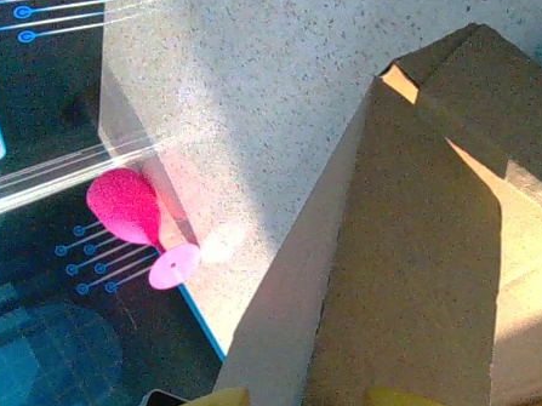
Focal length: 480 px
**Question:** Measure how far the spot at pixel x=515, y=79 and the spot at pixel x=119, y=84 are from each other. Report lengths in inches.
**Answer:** Looks like 21.8 inches.

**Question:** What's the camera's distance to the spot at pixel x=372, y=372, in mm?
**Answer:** Roughly 104 millimetres.

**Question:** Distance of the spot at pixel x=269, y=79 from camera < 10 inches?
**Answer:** no

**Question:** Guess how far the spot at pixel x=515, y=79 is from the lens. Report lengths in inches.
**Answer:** The spot at pixel x=515, y=79 sits about 6.1 inches away.

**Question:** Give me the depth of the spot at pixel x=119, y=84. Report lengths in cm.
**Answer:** Roughly 62.4 centimetres.

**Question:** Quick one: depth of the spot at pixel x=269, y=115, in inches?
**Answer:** About 14.6 inches.

